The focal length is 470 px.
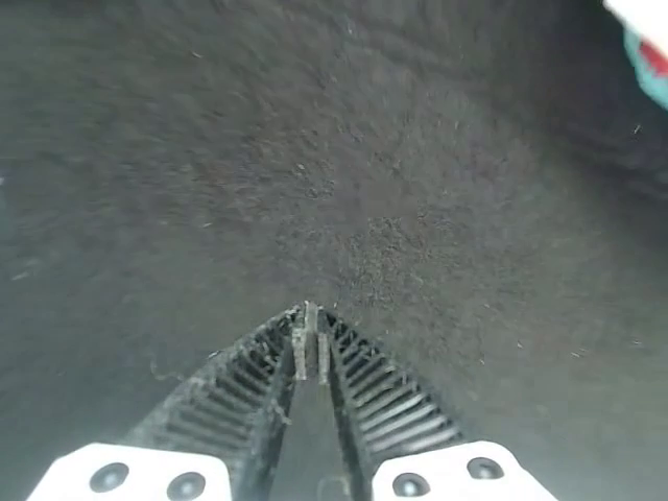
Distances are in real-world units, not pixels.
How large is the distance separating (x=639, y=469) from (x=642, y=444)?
1.2cm

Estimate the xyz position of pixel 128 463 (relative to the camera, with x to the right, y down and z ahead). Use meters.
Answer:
(-0.031, 0.035, 0.075)

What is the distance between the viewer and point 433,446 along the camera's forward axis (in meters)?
0.083

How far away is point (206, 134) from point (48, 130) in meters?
0.062

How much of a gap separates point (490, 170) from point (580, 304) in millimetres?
74

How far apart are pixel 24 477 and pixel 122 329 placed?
76mm

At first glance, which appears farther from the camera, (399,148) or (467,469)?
(399,148)

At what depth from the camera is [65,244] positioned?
0.197 m

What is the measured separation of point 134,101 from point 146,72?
13 mm

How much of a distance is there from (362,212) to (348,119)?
4.0 cm

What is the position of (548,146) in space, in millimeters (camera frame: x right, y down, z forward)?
(97, -42, 211)

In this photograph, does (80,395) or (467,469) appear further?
(80,395)

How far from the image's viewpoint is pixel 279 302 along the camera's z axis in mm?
206

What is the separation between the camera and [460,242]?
21.0 centimetres

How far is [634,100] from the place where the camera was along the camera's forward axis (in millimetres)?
212

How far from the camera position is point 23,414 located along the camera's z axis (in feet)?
0.653

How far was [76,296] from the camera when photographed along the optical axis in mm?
198

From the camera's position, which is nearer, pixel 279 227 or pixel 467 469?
pixel 467 469

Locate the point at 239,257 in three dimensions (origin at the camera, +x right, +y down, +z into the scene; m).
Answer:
(-0.039, 0.006, 0.204)

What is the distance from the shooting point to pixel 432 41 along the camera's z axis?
20.3 centimetres

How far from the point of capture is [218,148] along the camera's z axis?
7.86 inches
